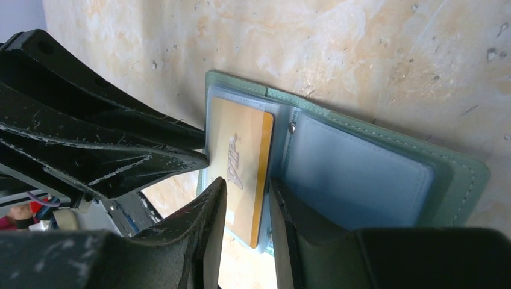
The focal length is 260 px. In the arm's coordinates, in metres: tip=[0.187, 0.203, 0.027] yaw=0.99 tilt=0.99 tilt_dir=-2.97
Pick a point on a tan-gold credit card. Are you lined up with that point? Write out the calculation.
Tan-gold credit card: at (240, 127)
Spot straight below the gripper: (253, 180)
Gap right in the image ≈ -0.011 m
Gap up in the image ≈ 0.030 m
Image right, in the arm's axes = (cos(yaw), sin(yaw)) = (cos(0.99), sin(0.99)) = (0.549, 0.836)
Image up, in the arm's axes = (-sin(yaw), cos(yaw)) = (-0.836, 0.549)
Move = gap right · image right + gap up · image up = -0.011 · (0.549, 0.836) + 0.030 · (-0.836, 0.549) = (-0.031, 0.007) m
New position = tip + move = (0.187, 0.203) + (-0.031, 0.007) = (0.156, 0.210) m
Distance to move = √((-0.031)² + 0.007²) = 0.032 m
Lined up (within 0.02 m)? 0.032 ≥ 0.02, so no
